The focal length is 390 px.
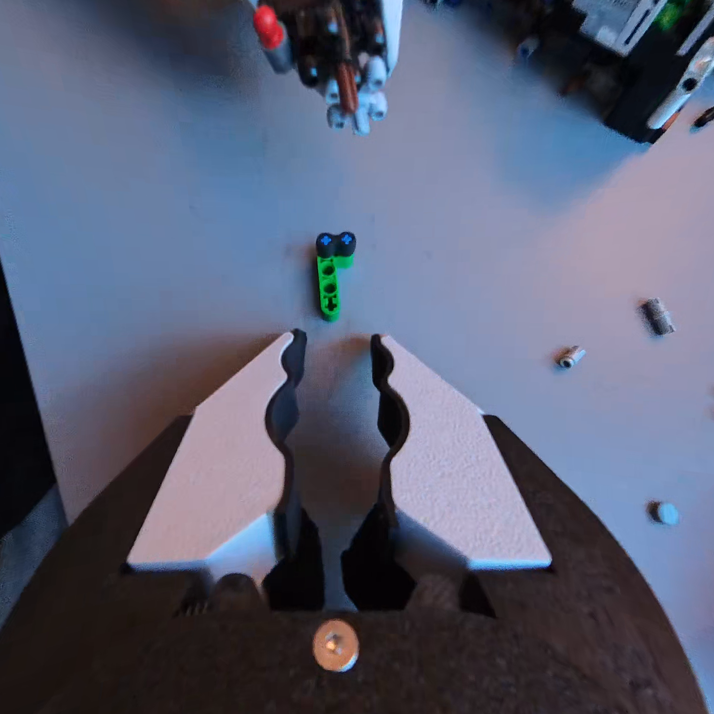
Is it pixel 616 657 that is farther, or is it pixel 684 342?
pixel 684 342

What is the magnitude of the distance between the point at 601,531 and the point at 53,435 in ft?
0.552

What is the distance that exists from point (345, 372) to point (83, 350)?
0.336ft

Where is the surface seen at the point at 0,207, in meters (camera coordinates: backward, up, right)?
(-0.163, 0.063, -0.152)

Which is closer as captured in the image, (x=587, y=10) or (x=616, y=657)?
(x=616, y=657)

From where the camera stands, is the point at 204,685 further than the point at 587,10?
No

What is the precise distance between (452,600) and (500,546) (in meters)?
0.014

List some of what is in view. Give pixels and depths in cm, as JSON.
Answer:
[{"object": "little green L-shaped beam", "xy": [329, 287], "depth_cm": 16.0}, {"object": "half-built white truck", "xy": [661, 15], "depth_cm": 17.0}]

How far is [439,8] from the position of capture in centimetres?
22.0

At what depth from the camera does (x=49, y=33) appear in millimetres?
194

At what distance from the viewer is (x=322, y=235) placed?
0.517ft

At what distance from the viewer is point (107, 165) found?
0.571 feet

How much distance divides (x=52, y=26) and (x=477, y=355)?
0.261 metres

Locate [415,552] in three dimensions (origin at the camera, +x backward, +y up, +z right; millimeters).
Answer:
(-69, -35, 10)

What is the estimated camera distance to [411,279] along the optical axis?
0.169 meters

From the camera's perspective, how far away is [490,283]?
171mm

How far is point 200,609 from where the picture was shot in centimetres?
6.0

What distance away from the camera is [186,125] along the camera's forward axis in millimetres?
184
